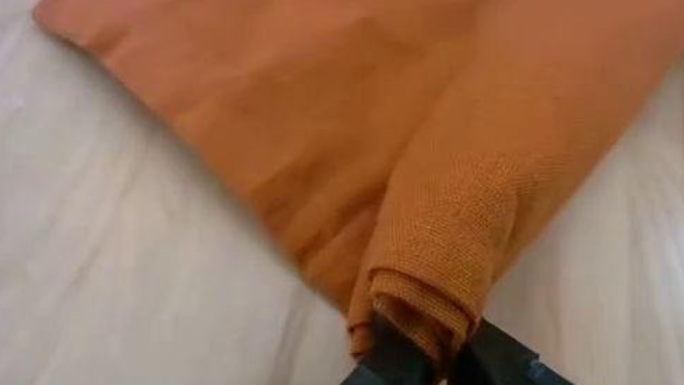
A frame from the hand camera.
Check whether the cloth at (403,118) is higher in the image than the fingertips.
yes
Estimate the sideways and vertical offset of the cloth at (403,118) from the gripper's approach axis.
left: 0.005 m / up: 0.047 m
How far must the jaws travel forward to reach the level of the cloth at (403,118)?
0.041 m
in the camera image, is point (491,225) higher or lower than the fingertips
higher
